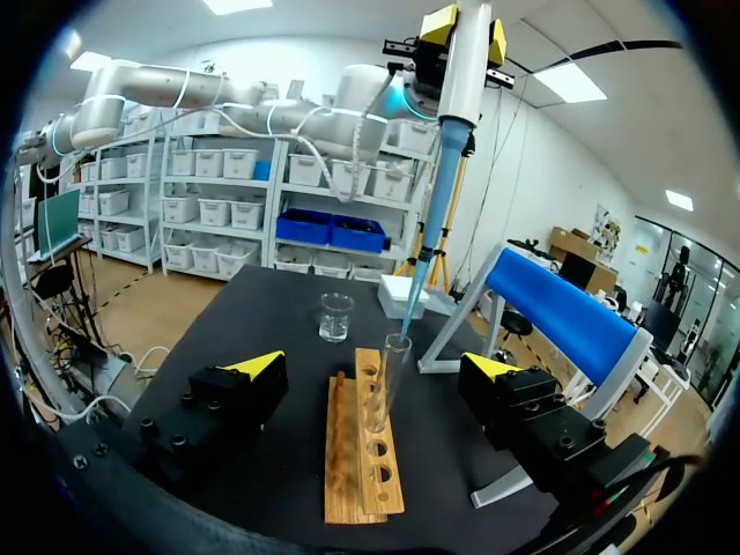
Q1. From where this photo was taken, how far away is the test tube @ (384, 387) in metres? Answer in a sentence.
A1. The estimated depth of the test tube @ (384, 387) from the camera is 0.2m.

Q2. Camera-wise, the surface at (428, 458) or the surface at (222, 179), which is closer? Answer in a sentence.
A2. Comparing how far the surface at (428, 458) and the surface at (222, 179) are from the camera, the nearer is the surface at (428, 458).

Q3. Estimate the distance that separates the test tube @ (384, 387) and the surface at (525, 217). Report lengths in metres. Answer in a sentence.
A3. In the real scene, the test tube @ (384, 387) and the surface at (525, 217) are separated by 3.1m, point to point.

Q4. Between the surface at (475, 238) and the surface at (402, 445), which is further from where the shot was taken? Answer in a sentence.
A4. Between the surface at (402, 445) and the surface at (475, 238), the more distant from the lens is the surface at (475, 238).

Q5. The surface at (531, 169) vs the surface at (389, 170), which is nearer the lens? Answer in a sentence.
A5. In the depth comparison of the surface at (531, 169) and the surface at (389, 170), the closer one is the surface at (389, 170).

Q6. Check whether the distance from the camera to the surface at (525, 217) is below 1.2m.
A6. No

